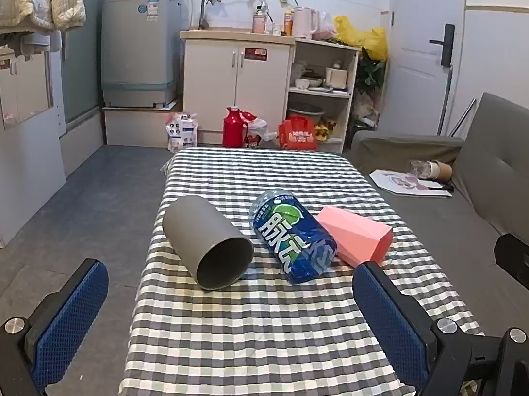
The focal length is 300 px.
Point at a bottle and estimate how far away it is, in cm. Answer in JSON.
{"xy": [303, 247], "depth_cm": 29.6}
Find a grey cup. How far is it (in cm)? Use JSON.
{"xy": [204, 245], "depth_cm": 28.8}
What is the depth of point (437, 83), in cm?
136.9
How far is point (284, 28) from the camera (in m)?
1.991
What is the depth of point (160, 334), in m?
0.253
